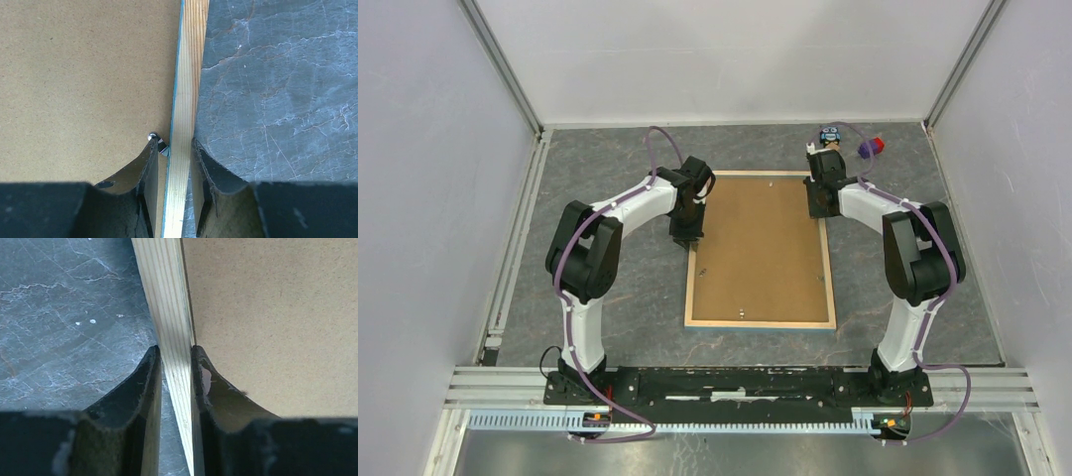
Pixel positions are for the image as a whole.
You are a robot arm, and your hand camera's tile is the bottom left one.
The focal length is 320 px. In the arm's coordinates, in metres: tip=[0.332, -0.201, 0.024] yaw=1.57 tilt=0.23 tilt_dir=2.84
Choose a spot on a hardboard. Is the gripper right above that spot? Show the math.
Hardboard: pixel (333, 268)
Spot straight below the gripper: (175, 348)
Gap right in the picture ≈ 0.073 m
Gap up in the picture ≈ 0.035 m
Picture right, in the arm's axes = (cos(yaw), sin(yaw)) = (cos(1.57), sin(1.57)) = (0.001, 1.000)
Picture up, in the arm's axes = (-sin(yaw), cos(yaw)) = (-1.000, 0.001)
Move = gap right * picture right + gap up * picture up = 0.073 * (0.001, 1.000) + 0.035 * (-1.000, 0.001) = (-0.035, 0.073) m
New position = tip + move = (0.332, -0.201) + (-0.035, 0.073) = (0.297, -0.128) m
Length of the move = sqrt((-0.035)^2 + 0.073^2) = 0.081 m
Lined up (within 0.02 m)? 0.081 >= 0.02, so no
